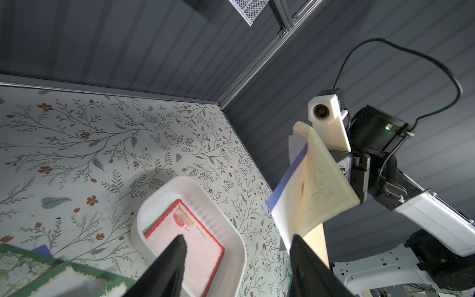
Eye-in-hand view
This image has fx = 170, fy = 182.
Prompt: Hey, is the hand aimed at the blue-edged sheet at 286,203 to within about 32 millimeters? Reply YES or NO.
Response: NO.

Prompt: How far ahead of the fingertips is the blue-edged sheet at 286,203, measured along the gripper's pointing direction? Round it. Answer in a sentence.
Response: Moving straight along its axis, the tool tip reaches the level of the blue-edged sheet at 286,203 after 4 centimeters.

